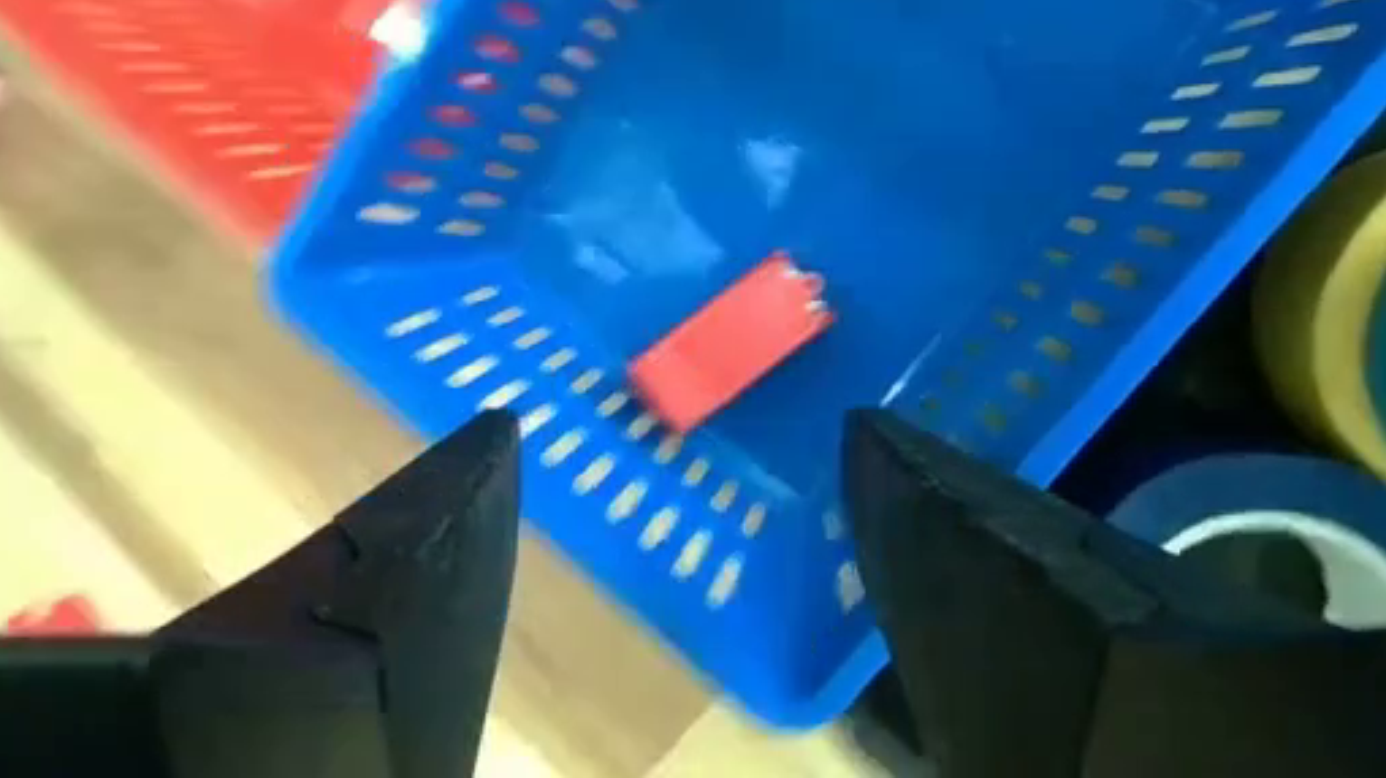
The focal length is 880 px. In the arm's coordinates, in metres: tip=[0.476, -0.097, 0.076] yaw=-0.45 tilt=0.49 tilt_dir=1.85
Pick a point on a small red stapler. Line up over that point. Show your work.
Small red stapler: at (728, 340)
Spot straight below the gripper: (783, 381)
Offset right in the picture ≈ -0.007 m
Offset up in the picture ≈ 0.009 m
Picture right, in the arm's axes = (cos(yaw), sin(yaw)) = (cos(-0.45), sin(-0.45)) = (0.900, -0.435)
Picture up, in the arm's axes = (-sin(yaw), cos(yaw)) = (0.435, 0.900)
Move = offset right × picture right + offset up × picture up = -0.007 × (0.900, -0.435) + 0.009 × (0.435, 0.900) = (-0.002, 0.011) m
New position = tip + move = (0.476, -0.097) + (-0.002, 0.011) = (0.474, -0.086) m
Distance to move = √((-0.002)² + 0.011²) = 0.011 m
Lined up to begin with (within 0.02 m)? 0.011 < 0.02, so yes
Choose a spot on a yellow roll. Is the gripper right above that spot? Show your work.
Yellow roll: at (1373, 272)
Spot straight below the gripper: (783, 381)
Offset right in the picture ≈ 0.090 m
Offset up in the picture ≈ 0.021 m
Picture right, in the arm's axes = (cos(yaw), sin(yaw)) = (cos(-0.45), sin(-0.45)) = (0.900, -0.435)
Picture up, in the arm's axes = (-sin(yaw), cos(yaw)) = (0.435, 0.900)
Move = offset right × picture right + offset up × picture up = 0.090 × (0.900, -0.435) + 0.021 × (0.435, 0.900) = (0.090, -0.020) m
New position = tip + move = (0.476, -0.097) + (0.090, -0.020) = (0.566, -0.117) m
Distance to move = √(0.090² + (-0.020)²) = 0.092 m
Lined up (within 0.02 m)? 0.092 ≥ 0.02, so no
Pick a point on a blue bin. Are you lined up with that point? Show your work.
Blue bin: at (1029, 101)
Spot straight below the gripper: (783, 381)
Offset right in the picture ≈ 0.045 m
Offset up in the picture ≈ 0.053 m
Picture right, in the arm's axes = (cos(yaw), sin(yaw)) = (cos(-0.45), sin(-0.45)) = (0.900, -0.435)
Picture up, in the arm's axes = (-sin(yaw), cos(yaw)) = (0.435, 0.900)
Move = offset right × picture right + offset up × picture up = 0.045 × (0.900, -0.435) + 0.053 × (0.435, 0.900) = (0.064, 0.028) m
New position = tip + move = (0.476, -0.097) + (0.064, 0.028) = (0.540, -0.069) m
Distance to move = √(0.064² + 0.028²) = 0.070 m
Lined up (within 0.02 m)? 0.070 ≥ 0.02, so no
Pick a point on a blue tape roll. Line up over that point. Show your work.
Blue tape roll: at (1259, 548)
Spot straight below the gripper: (783, 381)
Offset right in the picture ≈ 0.079 m
Offset up in the picture ≈ -0.024 m
Picture right, in the arm's axes = (cos(yaw), sin(yaw)) = (cos(-0.45), sin(-0.45)) = (0.900, -0.435)
Picture up, in the arm's axes = (-sin(yaw), cos(yaw)) = (0.435, 0.900)
Move = offset right × picture right + offset up × picture up = 0.079 × (0.900, -0.435) + (-0.024) × (0.435, 0.900) = (0.061, -0.056) m
New position = tip + move = (0.476, -0.097) + (0.061, -0.056) = (0.537, -0.153) m
Distance to move = √(0.061² + (-0.056)²) = 0.083 m
Lined up to begin with (within 0.02 m)? 0.083 ≥ 0.02, so no
